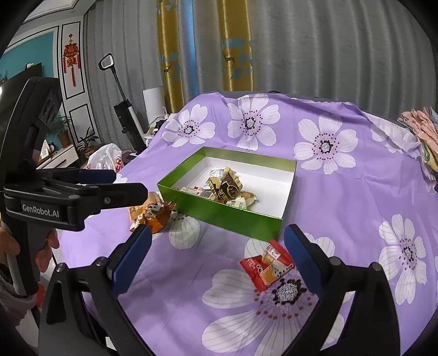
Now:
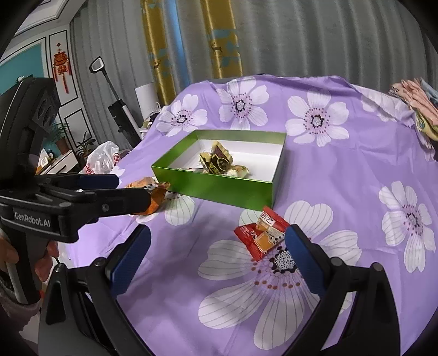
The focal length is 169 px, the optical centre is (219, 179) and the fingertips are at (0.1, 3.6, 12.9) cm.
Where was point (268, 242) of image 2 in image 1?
[272, 276]
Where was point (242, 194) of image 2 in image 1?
[249, 223]
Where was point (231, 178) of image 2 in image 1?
[240, 209]
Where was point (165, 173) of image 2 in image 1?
[171, 193]
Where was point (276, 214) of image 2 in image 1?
[282, 247]
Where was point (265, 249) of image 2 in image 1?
[269, 282]
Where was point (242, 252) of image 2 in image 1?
[246, 283]
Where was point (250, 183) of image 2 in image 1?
[258, 216]
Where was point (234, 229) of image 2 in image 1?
[240, 260]
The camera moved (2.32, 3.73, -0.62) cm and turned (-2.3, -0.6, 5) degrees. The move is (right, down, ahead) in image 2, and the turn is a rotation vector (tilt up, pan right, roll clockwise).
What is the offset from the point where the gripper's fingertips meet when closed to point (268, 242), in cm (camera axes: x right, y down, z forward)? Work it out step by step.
In image 1: (272, 276)
Lens distortion: too large to triangulate
Depth by eye ≈ 22.1 cm
Right of the camera ≈ 7.0 cm
Down from the camera ≈ 9.1 cm
From the fingertips = (right, down, depth) - fingertips = (7.0, 9.1, 22.1) - (0.1, 3.6, 12.9) = (6.9, 5.5, 9.2) cm
Is that point where the fingertips would close? no
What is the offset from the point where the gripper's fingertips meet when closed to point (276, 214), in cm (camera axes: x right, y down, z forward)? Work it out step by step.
In image 1: (282, 247)
Lens distortion: too large to triangulate
Depth by eye ≈ 26.0 cm
Right of the camera ≈ 9.3 cm
Down from the camera ≈ 5.9 cm
From the fingertips = (right, down, depth) - fingertips = (9.3, 5.9, 26.0) - (0.1, 3.6, 12.9) = (9.2, 2.3, 13.1) cm
Is that point where the fingertips would close? no
